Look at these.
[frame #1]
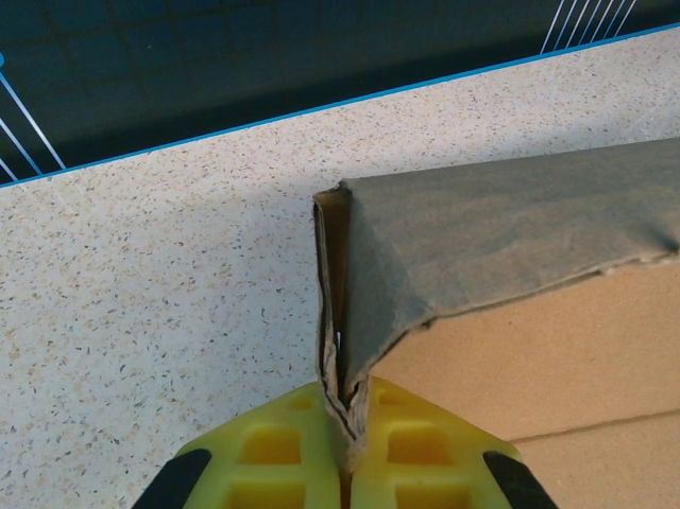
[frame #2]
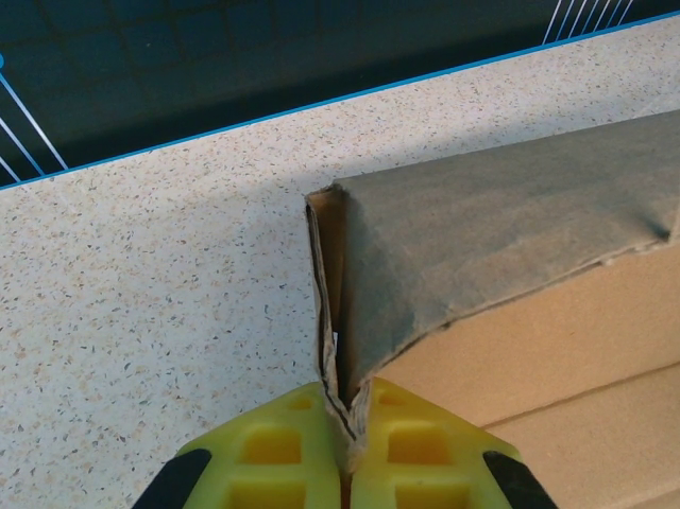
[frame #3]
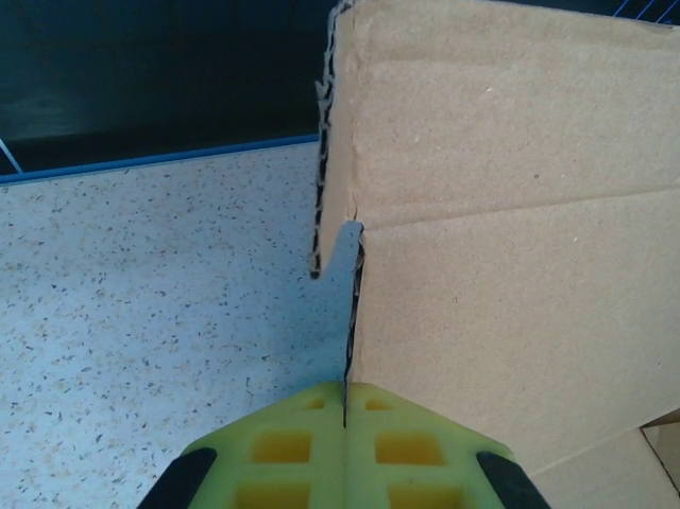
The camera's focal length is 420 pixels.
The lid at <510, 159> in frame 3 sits 16 centimetres from the camera.
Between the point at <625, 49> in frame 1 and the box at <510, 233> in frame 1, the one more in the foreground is the box at <510, 233> in frame 1.
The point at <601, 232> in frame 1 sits 8 centimetres from the camera.
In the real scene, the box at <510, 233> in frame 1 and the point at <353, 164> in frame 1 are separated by 27 centimetres, point to point.
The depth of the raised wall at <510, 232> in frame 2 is 8 centimetres.
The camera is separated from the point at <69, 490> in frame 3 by 22 centimetres.
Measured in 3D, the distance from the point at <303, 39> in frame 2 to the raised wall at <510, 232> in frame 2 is 33 centimetres.
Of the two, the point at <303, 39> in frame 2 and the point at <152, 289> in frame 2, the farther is the point at <303, 39> in frame 2.
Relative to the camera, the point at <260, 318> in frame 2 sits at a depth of 26 centimetres.
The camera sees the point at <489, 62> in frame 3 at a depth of 14 centimetres.
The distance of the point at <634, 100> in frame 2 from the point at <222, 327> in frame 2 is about 42 centimetres.
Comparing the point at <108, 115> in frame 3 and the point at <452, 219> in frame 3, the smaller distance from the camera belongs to the point at <452, 219> in frame 3.
